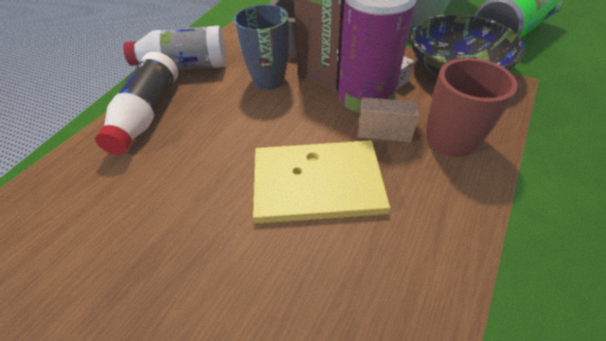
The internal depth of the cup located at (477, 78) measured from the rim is 6.8 centimeters.
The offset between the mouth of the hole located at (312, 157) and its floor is 0.6 centimeters.
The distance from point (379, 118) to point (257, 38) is 15.6 centimeters.
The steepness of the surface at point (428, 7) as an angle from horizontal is 78°.
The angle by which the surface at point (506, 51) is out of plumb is 34°.
